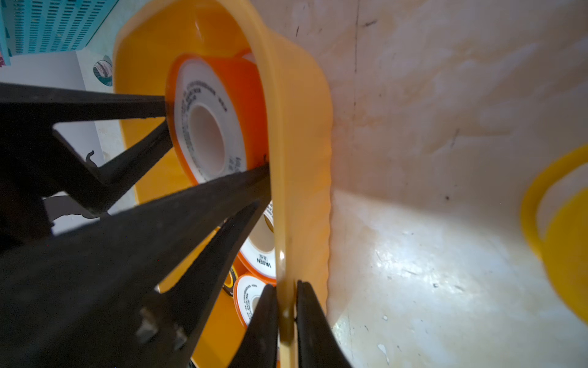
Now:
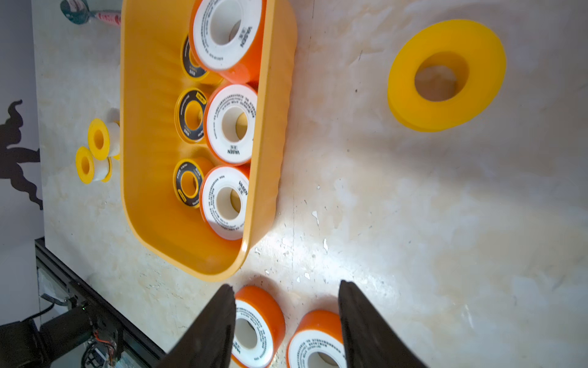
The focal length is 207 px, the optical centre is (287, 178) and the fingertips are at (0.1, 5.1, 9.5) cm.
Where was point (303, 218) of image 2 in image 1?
[366, 346]
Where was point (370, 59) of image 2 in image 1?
[478, 147]
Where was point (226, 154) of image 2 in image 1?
[256, 263]
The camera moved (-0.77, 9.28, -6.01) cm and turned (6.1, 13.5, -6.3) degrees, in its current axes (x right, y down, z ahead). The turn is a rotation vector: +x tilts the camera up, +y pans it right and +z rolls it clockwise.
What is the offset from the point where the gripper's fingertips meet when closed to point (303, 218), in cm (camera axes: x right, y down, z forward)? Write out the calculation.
Same point in image 1: (366, 346)
Lens distortion: small
With the camera's turn undone = (366, 346) rotated by (-6.1, -13.5, 6.3) degrees = (298, 381)
Parallax in y = 381 - 218 = 163 px
Pixels from centre = 381 - 178 = 203 px
Depth = (focal length * move down - pixels from centre * move ahead) / parallax = (207 * 9.28 - 203 * (-6.01)) / 163 = (1920.96 - (-1220.03)) / 163 = 3140.99 / 163 = 19.3 cm
Right of the camera ≈ 1.5 cm
Down from the camera ≈ 3.5 cm
From the fingertips = (right, down, depth) - fingertips = (1.5, 3.5, 19.3) - (0.1, 5.1, 9.5) = (1.4, -1.6, 9.8) cm
Between the fingers? no
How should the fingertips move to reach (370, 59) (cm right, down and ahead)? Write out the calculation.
Same point in image 1: (478, 147)
Lens distortion: small
With the camera's turn undone = (478, 147) rotated by (-6.1, -13.5, 6.3) degrees = (403, 188)
Parallax in y = 188 - 59 = 129 px
Pixels from centre = 188 - 178 = 10 px
Depth = (focal length * move down - pixels from centre * move ahead) / parallax = (207 * 9.28 - 10 * (-6.01)) / 129 = (1920.96 - (-60.1)) / 129 = 1981.06 / 129 = 15.4 cm
Right of the camera ≈ 6.1 cm
Down from the camera ≈ -8.3 cm
From the fingertips = (right, down, depth) - fingertips = (6.1, -8.3, 15.4) - (0.1, 5.1, 9.5) = (6.0, -13.4, 5.9) cm
Between the fingers? no
